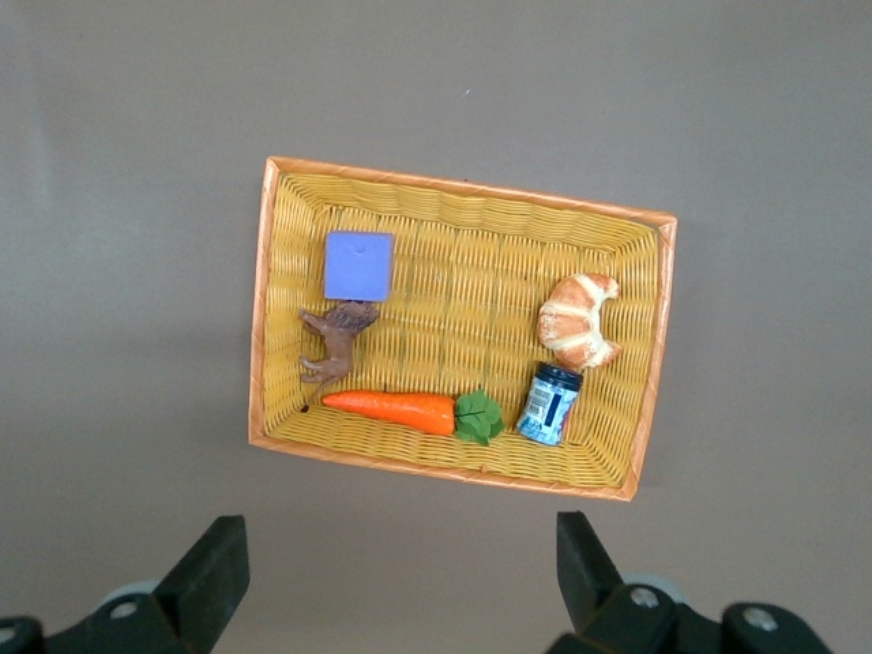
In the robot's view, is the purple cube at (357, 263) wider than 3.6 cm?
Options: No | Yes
Yes
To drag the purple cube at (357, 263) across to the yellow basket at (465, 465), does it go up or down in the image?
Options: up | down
down
